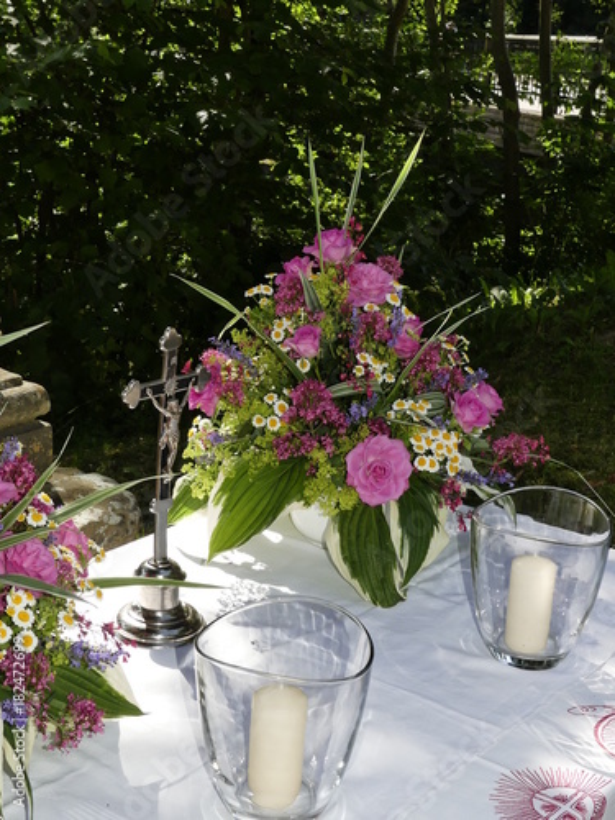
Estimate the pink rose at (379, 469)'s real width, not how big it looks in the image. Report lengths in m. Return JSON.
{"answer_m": 0.08}
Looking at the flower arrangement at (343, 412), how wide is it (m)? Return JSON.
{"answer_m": 0.49}
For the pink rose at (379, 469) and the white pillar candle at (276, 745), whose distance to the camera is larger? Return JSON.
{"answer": "pink rose"}
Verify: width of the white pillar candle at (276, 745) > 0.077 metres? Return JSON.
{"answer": false}
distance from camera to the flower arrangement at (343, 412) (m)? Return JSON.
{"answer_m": 2.07}
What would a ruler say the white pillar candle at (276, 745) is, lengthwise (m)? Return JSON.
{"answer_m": 0.11}
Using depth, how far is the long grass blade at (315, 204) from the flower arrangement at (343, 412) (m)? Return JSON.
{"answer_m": 0.25}
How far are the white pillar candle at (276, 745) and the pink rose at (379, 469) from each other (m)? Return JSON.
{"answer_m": 0.46}
